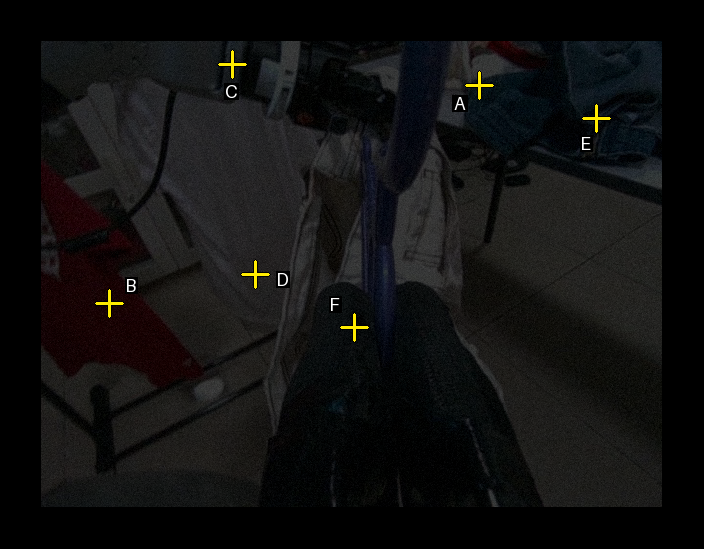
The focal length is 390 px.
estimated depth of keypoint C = 0.239 m
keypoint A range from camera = 0.505 m
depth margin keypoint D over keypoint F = 0.913 m
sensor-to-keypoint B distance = 0.806 m
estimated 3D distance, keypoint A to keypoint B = 0.795 m
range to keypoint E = 0.371 m
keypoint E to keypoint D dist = 0.792 m
